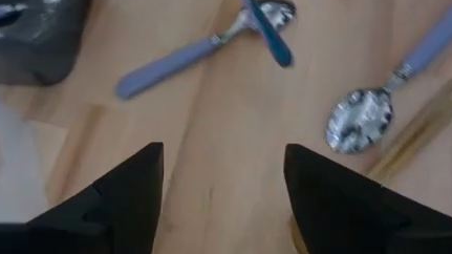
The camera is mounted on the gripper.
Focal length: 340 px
Question: How should I move, left or right, to get my gripper in line with the silver spoon @ (395, 78)?
Answer: Relative to my fingers, the silver spoon @ (395, 78) is on my right.

Question: Advance the TCP 36 centimetres along its approach direction: would it remain short of the silver spoon @ (395, 78)? Write 1 for yes and 0 for no.
Answer: 0

